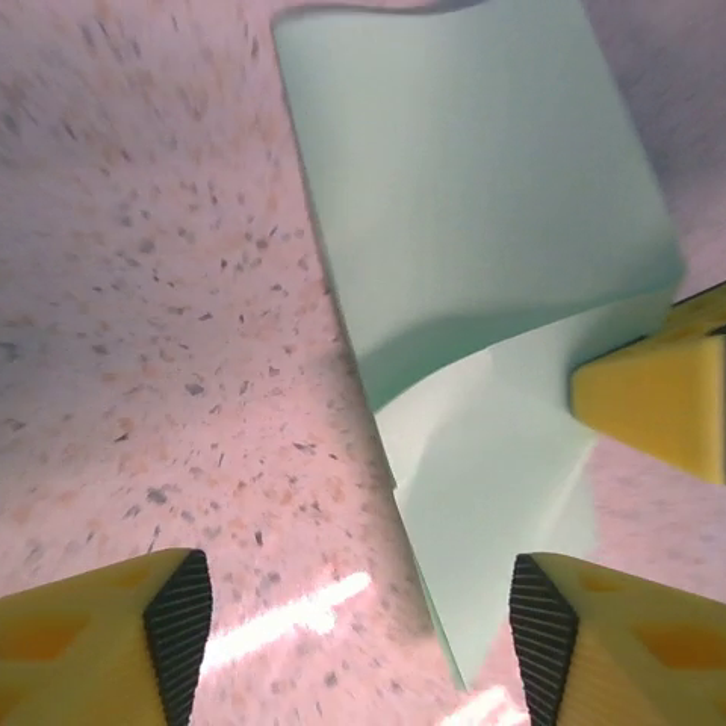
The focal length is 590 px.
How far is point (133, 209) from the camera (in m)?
0.134
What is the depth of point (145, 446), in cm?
13.6
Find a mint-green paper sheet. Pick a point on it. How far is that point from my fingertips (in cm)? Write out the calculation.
Where the fingertips would meet: pixel (360, 578), depth ~ 9.3 cm
Mint-green paper sheet: pixel (498, 238), depth ~ 18.0 cm
Forward = object depth - fingertip depth = 18.0 - 9.3 = 8.7 cm
Right of the fingertips ~ 4.3 cm
Down from the fingertips ~ -7.2 cm
Distance = sqrt(forward**2 + right**2 + down**2) = sqrt(8.7**2 + 4.3**2 + (-7.2)**2) = 12.1 cm
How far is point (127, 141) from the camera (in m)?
0.134
